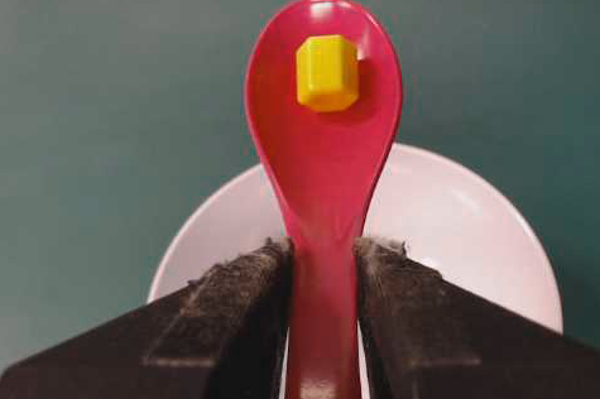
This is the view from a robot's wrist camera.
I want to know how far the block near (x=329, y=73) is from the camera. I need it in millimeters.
approx. 148 millimeters

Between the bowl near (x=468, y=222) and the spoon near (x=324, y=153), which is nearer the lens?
the spoon

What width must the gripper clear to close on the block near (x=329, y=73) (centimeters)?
approx. 1.1 centimeters

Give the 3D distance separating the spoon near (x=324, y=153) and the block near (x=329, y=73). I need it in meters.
approx. 0.015 meters

